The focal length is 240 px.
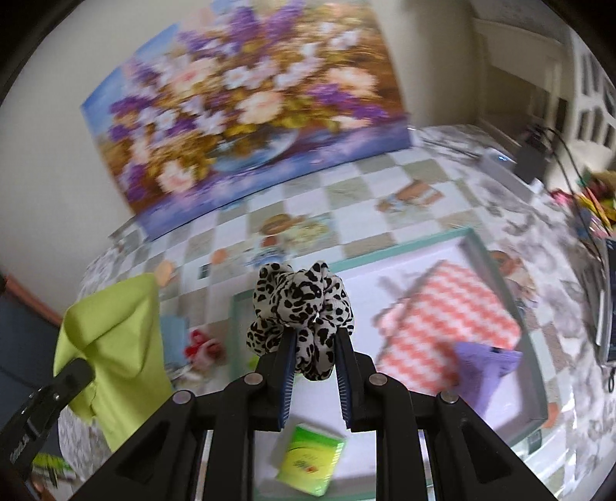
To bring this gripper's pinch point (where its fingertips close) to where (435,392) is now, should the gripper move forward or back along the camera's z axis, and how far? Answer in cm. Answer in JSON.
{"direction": "forward", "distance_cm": 4.0}

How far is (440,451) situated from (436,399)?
0.068 feet

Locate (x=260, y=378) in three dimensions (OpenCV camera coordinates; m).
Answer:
(-0.019, 0.039, 0.078)

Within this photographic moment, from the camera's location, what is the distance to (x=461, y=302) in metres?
0.194

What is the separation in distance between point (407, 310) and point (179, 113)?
45.9cm

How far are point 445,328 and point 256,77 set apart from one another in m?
0.429

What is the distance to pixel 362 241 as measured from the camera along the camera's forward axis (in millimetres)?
291

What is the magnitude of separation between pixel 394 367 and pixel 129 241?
659mm

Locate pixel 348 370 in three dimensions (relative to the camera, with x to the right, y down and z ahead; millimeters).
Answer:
(14, 38, 86)

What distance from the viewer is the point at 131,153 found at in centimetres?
32.0

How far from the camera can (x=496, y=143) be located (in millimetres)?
325

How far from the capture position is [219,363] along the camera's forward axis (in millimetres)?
256

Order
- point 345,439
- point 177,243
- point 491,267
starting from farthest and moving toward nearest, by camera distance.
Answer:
point 177,243 > point 491,267 > point 345,439

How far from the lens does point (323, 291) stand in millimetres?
117

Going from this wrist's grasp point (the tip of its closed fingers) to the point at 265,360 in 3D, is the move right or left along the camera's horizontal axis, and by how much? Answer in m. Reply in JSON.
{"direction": "left", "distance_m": 0.021}

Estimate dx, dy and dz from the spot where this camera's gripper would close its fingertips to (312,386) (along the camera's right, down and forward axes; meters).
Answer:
(-0.001, 0.077, 0.085)

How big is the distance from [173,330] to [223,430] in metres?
0.279

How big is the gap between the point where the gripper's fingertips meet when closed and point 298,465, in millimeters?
136

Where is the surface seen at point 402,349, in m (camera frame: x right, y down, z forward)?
(0.083, 0.072, 0.199)

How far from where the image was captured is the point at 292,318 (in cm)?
11.0

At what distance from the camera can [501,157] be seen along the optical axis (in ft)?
0.869

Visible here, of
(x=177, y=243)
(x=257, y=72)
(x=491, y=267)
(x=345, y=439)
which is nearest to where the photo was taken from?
(x=345, y=439)

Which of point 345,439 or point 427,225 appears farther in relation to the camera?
point 427,225

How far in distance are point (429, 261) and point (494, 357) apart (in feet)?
0.446

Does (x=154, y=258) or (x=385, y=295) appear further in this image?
(x=154, y=258)

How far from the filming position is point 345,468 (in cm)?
16.2
